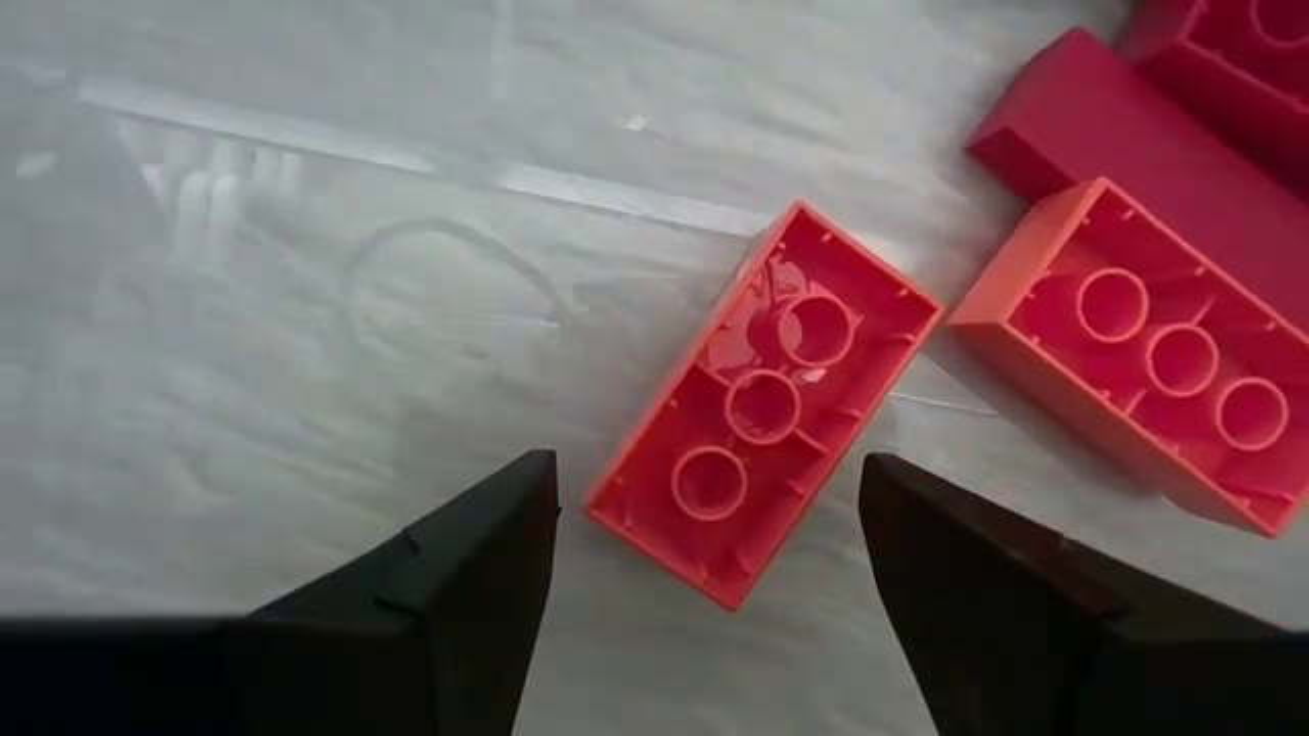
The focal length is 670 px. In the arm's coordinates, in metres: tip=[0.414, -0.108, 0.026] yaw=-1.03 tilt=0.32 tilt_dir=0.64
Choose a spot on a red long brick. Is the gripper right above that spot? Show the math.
Red long brick: pixel (763, 401)
Where the gripper would land: (713, 474)
Gap right in the picture: about 0.009 m
Gap up in the picture: about 0.012 m
Picture right, in the arm's axes = (cos(yaw), sin(yaw)) = (cos(-1.03), sin(-1.03)) = (0.515, -0.857)
Picture up, in the arm's axes = (-sin(yaw), cos(yaw)) = (0.857, 0.515)
Move = gap right * picture right + gap up * picture up = 0.009 * (0.515, -0.857) + 0.012 * (0.857, 0.515) = (0.015, -0.002) m
Target = tip + move = (0.414, -0.108) + (0.015, -0.002) = (0.429, -0.110) m
Length of the move = sqrt(0.015^2 + (-0.002)^2) = 0.015 m
Lined up (within 0.02 m)? 0.015 < 0.02, so yes
